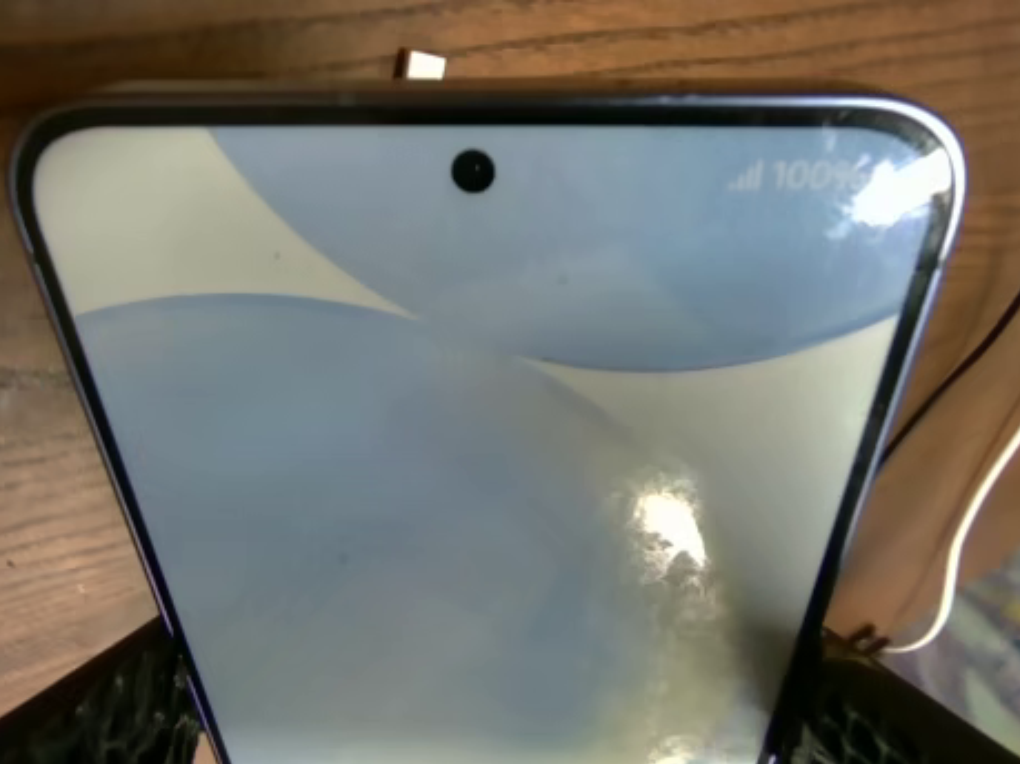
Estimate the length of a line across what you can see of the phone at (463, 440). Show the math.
True size ≈ 7.6 cm
Opposite edges: (98, 440), (878, 440)
Size in the image = 878 - 98 = 780 px
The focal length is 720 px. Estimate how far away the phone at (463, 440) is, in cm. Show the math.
Distance = focal length * true size / size in the image = 720 * 7.6 / 780 = 7.0 cm
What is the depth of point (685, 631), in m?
0.082
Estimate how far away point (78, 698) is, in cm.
6.9
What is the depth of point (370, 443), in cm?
7.1
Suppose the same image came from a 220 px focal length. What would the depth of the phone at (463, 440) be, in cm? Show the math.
Distance = focal length * true size / size in the image = 220 * 7.6 / 780 = 2.1 cm
